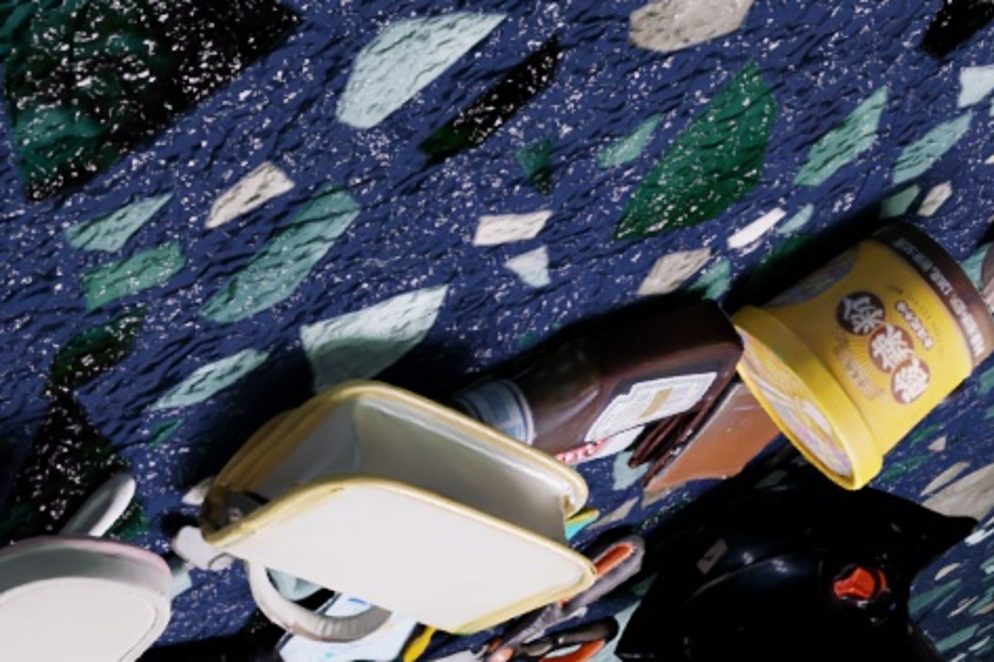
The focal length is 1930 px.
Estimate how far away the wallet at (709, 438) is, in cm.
119.7
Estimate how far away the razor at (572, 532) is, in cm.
122.4
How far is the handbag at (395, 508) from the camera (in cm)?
92.1
